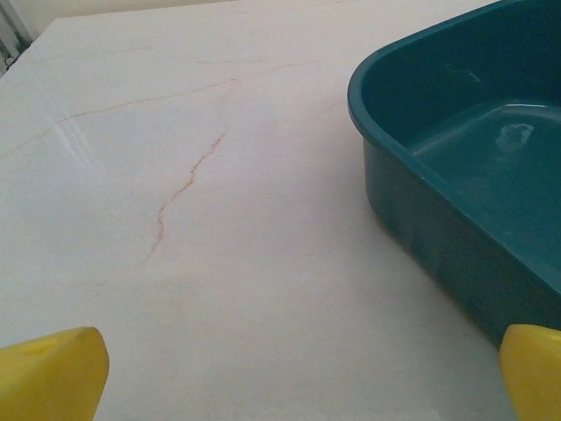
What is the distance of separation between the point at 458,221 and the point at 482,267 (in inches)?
0.69

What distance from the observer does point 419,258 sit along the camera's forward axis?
166 mm

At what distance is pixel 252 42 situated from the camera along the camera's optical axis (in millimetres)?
332

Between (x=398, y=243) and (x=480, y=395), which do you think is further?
(x=398, y=243)

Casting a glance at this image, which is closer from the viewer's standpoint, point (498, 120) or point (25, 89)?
point (498, 120)

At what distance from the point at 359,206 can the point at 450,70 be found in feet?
0.28

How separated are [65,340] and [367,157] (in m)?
0.12

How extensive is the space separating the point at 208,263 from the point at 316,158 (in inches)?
3.43

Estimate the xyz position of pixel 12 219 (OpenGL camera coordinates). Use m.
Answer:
(-0.150, -0.005, -0.225)

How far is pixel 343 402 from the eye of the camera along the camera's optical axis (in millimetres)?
142

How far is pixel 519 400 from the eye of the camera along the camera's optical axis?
3.39 inches

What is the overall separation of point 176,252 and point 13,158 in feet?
0.50

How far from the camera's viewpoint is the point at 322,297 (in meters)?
0.17

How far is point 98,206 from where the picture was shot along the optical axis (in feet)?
0.73

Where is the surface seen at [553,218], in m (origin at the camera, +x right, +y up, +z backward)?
(0.128, -0.004, -0.178)

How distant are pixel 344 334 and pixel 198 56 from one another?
0.857 feet

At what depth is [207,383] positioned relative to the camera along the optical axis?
0.15 meters

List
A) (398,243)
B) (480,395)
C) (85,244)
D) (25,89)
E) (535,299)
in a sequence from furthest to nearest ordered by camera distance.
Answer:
(25,89) > (85,244) > (398,243) > (480,395) > (535,299)

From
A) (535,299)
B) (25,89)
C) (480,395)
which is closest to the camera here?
(535,299)

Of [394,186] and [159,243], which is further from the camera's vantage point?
[159,243]

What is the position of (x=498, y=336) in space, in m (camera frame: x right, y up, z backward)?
(0.077, -0.045, -0.137)

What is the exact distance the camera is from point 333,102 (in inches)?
10.30

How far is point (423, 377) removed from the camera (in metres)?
0.14
